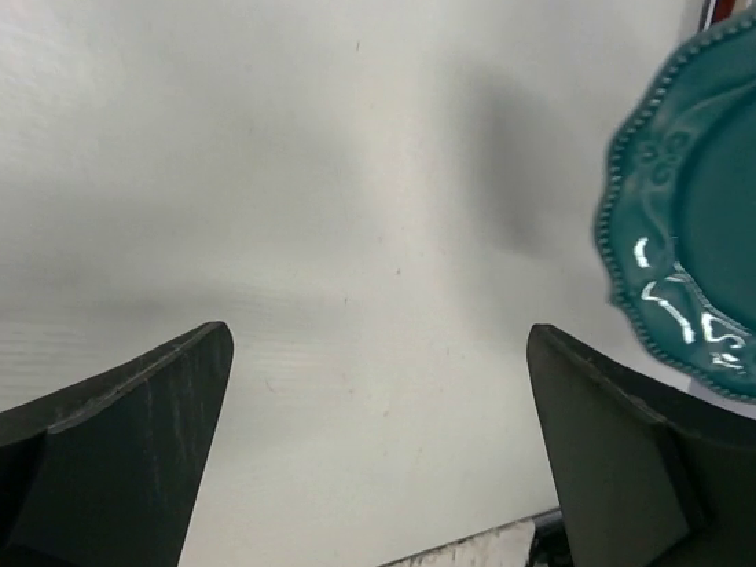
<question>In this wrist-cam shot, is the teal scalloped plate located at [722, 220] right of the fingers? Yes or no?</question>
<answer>yes</answer>
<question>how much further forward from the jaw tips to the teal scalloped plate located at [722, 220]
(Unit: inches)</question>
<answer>3.6 inches forward.</answer>
